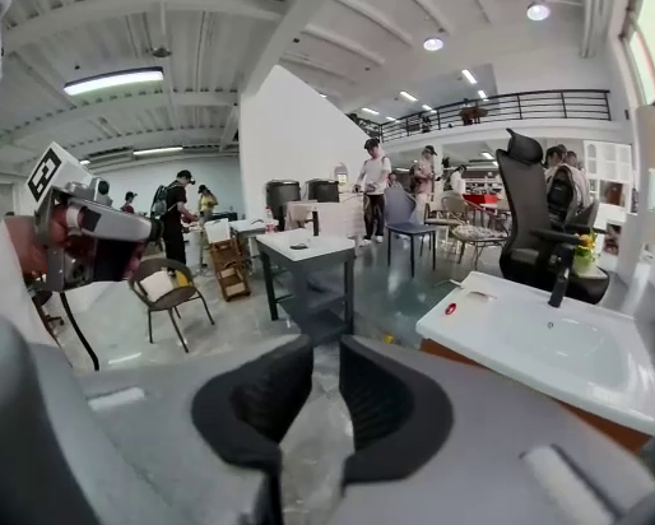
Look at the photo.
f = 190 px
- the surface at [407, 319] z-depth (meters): 1.2
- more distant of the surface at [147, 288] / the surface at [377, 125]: surface at [377, 125]
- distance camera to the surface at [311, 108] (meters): 3.4
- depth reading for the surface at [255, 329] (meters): 1.6
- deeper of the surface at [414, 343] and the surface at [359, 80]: surface at [359, 80]
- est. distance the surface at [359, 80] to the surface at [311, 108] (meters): 4.5
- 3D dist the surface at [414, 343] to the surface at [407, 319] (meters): 0.2
